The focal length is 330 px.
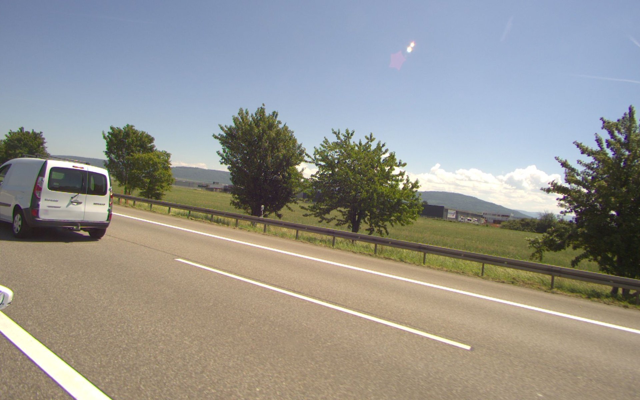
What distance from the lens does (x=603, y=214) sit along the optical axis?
470 inches

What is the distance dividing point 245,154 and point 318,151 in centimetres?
540

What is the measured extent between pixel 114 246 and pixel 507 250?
37.2 meters

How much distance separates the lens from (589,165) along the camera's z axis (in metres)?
13.2

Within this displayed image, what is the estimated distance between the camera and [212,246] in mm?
10085

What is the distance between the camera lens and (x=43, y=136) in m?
48.9

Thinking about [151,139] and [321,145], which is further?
[151,139]

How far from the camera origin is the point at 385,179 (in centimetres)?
1914

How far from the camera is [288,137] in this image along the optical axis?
23.3m

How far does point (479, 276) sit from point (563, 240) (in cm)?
504

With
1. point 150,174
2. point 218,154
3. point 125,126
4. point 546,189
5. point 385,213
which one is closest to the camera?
point 546,189

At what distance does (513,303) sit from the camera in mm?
7746

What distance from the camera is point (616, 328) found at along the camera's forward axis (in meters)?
6.69

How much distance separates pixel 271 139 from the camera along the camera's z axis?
22.1 metres

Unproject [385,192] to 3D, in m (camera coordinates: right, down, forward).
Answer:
(3.71, -0.89, 18.90)

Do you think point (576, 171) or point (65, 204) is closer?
point (65, 204)

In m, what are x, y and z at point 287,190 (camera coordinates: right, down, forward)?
(-2.44, -1.29, 23.88)

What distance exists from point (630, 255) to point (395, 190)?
32.1 feet

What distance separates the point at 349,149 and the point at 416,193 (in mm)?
4842

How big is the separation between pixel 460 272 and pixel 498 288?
2249 mm

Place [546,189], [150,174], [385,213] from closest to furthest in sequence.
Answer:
[546,189] → [385,213] → [150,174]

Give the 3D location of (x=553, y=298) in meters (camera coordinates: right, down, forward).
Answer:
(6.15, 2.29, 8.71)

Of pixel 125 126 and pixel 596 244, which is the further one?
pixel 125 126
